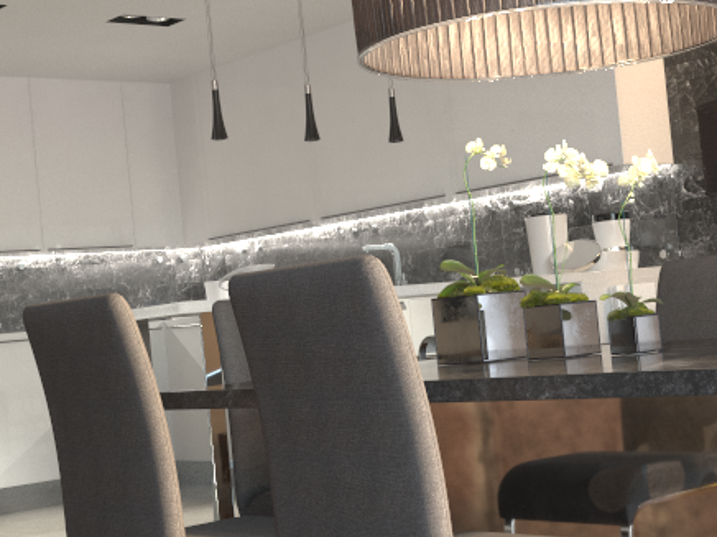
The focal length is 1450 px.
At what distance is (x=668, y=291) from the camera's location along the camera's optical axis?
3917 millimetres

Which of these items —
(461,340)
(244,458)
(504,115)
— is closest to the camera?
(461,340)

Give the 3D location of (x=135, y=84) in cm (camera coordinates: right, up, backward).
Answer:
(-138, 115, -913)

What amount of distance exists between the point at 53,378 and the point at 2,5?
4530mm

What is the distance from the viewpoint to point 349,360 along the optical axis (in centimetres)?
204

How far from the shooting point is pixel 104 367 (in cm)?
258

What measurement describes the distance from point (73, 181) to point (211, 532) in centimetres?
620

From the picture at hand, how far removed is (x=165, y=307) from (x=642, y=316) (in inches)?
99.3

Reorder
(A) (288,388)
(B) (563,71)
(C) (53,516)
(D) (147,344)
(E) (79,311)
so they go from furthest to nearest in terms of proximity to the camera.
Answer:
(C) (53,516) → (D) (147,344) → (B) (563,71) → (E) (79,311) → (A) (288,388)

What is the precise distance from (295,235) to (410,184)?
1.52 metres

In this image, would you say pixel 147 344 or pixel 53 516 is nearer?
pixel 147 344

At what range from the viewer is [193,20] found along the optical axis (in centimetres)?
750

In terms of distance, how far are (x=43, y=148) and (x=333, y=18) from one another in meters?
2.07

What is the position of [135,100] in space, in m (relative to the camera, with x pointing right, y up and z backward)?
(-1.38, 1.04, -9.12)

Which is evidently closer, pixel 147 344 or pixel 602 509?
pixel 602 509

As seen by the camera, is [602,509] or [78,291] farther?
[78,291]

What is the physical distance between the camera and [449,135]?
727 centimetres

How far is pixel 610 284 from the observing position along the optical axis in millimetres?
6258

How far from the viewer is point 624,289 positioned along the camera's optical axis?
20.4 feet

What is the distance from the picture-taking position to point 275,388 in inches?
86.5

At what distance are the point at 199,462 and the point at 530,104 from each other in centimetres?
318

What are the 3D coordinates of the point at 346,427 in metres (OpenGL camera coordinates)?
(-0.02, -0.23, -2.08)

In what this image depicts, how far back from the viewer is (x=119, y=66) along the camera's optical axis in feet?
28.1
